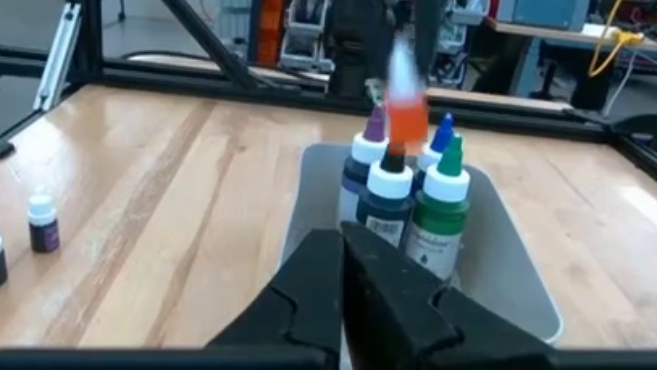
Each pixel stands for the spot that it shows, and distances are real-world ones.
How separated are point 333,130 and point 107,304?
38.4cm

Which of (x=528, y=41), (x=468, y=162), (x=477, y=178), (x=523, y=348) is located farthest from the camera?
(x=528, y=41)

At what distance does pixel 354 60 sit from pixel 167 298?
450 millimetres

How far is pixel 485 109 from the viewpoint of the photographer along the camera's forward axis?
76.3 centimetres

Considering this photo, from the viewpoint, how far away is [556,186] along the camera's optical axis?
0.591 metres

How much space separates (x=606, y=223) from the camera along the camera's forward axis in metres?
0.525

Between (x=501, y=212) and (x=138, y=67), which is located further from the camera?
(x=138, y=67)

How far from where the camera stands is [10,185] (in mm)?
434

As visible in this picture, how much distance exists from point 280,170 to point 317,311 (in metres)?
0.467

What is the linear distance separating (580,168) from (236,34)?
2.287 metres

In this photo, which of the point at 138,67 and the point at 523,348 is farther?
the point at 138,67

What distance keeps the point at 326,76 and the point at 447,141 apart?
0.452 metres

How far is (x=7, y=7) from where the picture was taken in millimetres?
3498

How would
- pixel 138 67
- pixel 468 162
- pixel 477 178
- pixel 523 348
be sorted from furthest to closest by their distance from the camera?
pixel 138 67 > pixel 468 162 > pixel 477 178 > pixel 523 348

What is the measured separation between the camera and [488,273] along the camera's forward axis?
1.152 ft

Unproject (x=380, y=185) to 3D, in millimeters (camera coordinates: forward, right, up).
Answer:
(327, 31, 0)

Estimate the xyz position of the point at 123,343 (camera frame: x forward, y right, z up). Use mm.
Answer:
(303, -120, -92)

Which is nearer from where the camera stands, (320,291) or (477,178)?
(320,291)

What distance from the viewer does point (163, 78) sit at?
69.7cm

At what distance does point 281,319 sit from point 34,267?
345 mm

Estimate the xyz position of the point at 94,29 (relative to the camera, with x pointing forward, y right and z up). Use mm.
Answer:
(656, -308, 204)

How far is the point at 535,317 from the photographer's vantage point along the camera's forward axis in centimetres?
26.7

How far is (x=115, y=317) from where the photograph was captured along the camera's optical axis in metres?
0.320
